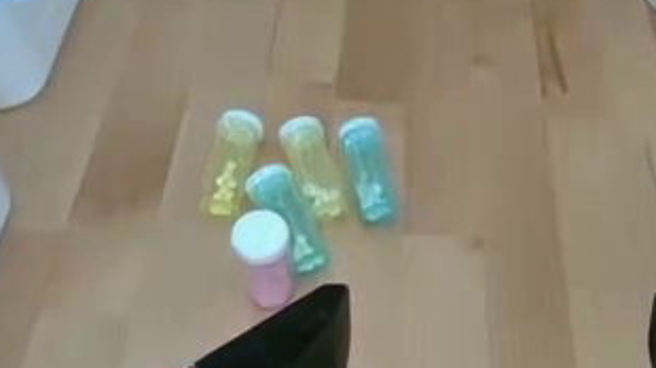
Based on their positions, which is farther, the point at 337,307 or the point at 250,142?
the point at 250,142

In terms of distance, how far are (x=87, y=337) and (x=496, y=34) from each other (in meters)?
0.33

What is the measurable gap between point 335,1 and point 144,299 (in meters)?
0.26

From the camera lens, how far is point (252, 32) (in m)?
0.49

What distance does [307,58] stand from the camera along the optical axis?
481 millimetres

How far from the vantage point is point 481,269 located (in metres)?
0.38

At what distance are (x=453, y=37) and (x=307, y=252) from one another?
20.7 centimetres

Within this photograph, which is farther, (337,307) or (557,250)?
(557,250)

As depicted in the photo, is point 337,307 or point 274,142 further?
point 274,142

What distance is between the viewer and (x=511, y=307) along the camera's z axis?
0.37 metres

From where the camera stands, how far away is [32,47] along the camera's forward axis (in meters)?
0.44

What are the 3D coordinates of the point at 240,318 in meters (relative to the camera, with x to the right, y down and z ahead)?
(-0.045, 0.071, 0.373)

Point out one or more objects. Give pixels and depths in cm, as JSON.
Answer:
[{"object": "pink cap", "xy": [261, 246], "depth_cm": 32.8}]

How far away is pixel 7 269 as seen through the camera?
0.39 meters

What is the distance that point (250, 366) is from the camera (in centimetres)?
7.8

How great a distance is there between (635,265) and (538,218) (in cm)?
6.4

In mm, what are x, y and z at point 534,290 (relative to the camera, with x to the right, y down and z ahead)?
(117, 61, 376)

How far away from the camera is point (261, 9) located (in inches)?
20.03
